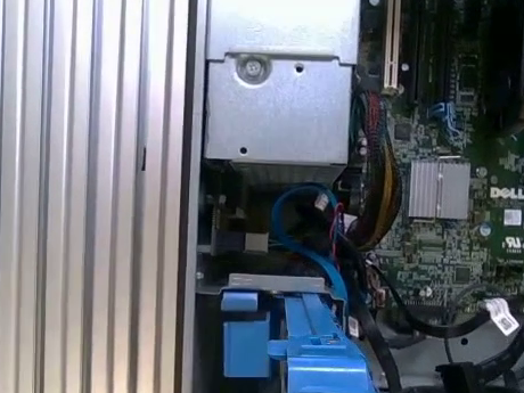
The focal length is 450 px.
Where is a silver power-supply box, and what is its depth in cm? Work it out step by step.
Position in the image: (283, 35)
Endpoints: (209, 80), (350, 83)
Apparent size = sqrt((350 - 209)^2 + (83 - 80)^2) = 141 px
Real size: about 6.1 cm
Distance from the camera = focal length * real size / apparent size = 450 * 6.1 / 141 = 19.5 cm
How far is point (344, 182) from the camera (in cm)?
32.7
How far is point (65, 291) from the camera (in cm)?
37.0
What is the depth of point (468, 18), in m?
0.331
